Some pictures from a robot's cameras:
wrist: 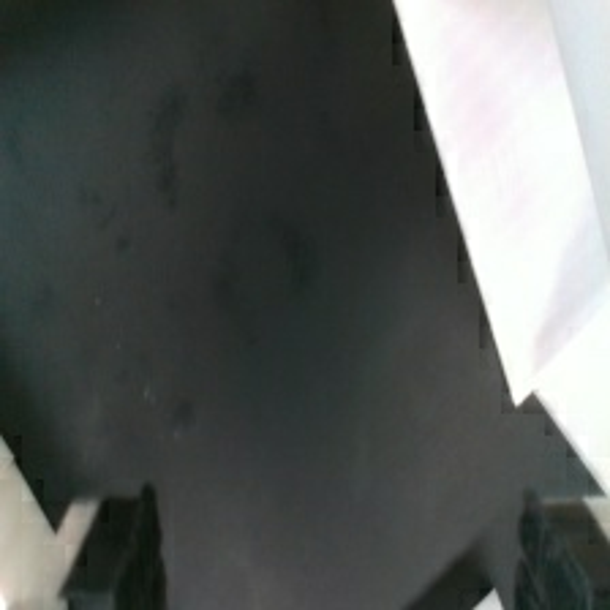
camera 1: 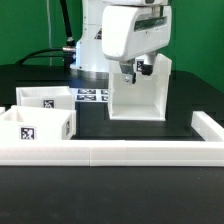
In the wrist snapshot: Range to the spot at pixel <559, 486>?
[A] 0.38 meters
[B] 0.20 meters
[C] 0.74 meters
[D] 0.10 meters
[B] 0.20 meters
